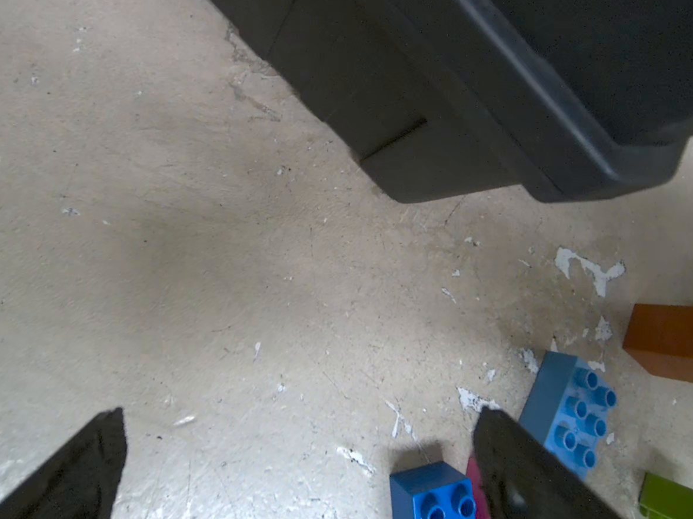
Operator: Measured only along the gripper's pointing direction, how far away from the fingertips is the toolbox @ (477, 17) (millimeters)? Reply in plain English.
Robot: Ignoring sideways offset, the toolbox @ (477, 17) is ahead of the fingertips along the tool axis by 41 millimeters.
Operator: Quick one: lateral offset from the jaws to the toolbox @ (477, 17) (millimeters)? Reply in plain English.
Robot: The lateral shift required before the jaws line up with the toolbox @ (477, 17) is 41 millimeters to the right.
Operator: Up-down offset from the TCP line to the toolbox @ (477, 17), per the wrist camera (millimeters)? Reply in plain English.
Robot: The vertical component of the toolbox @ (477, 17)'s offset from the gripper axis, in the wrist image, is 84 millimeters up.
